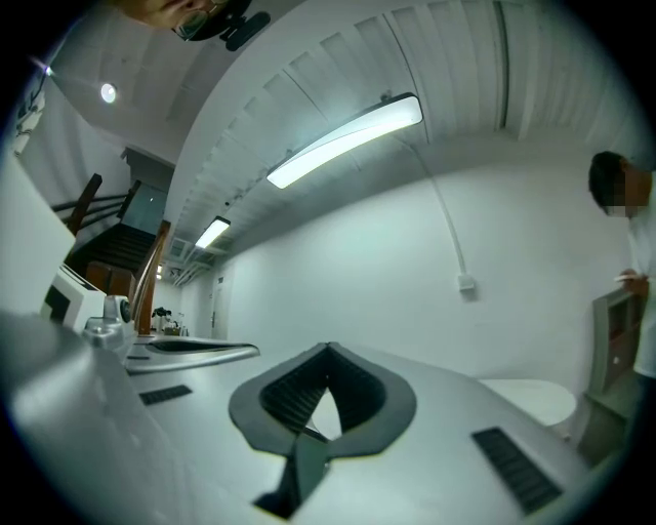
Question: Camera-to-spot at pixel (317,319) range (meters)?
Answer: 1.25

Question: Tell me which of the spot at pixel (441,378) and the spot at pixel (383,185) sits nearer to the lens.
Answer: spot at pixel (441,378)

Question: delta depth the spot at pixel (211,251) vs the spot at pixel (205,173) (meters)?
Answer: 1.35

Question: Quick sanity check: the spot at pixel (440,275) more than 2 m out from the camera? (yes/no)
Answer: no

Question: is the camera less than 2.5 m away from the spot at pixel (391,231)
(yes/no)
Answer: yes

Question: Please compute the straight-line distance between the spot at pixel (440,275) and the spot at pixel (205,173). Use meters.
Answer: 2.35

